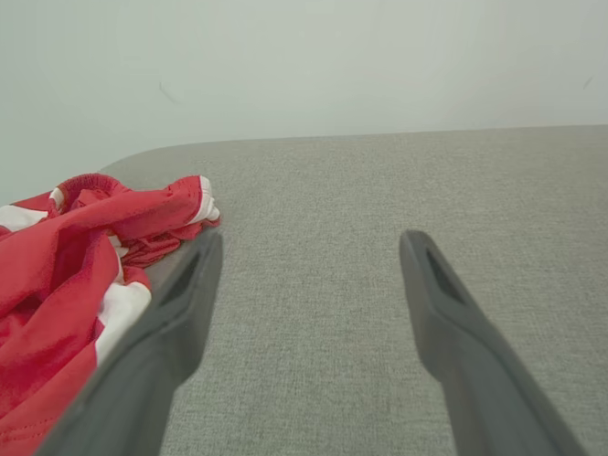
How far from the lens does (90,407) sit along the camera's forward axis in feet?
0.208

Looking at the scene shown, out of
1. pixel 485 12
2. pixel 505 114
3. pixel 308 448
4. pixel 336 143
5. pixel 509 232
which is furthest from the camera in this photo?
pixel 505 114

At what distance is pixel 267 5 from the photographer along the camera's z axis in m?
0.565

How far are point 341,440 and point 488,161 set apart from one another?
27.9cm

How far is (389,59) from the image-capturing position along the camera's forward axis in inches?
22.97

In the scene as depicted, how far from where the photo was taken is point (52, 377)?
0.226m

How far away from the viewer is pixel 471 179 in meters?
0.352

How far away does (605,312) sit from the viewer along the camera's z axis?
0.229 metres

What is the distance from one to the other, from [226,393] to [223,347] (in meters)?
0.028

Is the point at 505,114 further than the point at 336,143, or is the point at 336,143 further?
the point at 505,114

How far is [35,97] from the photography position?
658mm

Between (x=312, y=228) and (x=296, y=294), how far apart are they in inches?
2.64

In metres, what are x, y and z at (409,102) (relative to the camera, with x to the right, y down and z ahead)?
(0.147, -0.174, 0.610)

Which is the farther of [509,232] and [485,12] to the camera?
[485,12]

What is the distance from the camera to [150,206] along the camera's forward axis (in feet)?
0.910

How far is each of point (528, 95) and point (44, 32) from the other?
26.51 inches

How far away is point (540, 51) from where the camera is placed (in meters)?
0.559

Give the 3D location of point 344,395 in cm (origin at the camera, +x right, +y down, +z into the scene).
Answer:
(2.0, 8.2, 21.2)

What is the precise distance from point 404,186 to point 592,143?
0.191m

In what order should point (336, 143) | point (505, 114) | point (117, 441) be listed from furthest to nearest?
1. point (505, 114)
2. point (336, 143)
3. point (117, 441)

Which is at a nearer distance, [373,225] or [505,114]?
[373,225]

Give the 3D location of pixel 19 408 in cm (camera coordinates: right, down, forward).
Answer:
(-13.5, 8.6, 20.5)

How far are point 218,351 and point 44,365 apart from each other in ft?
0.296
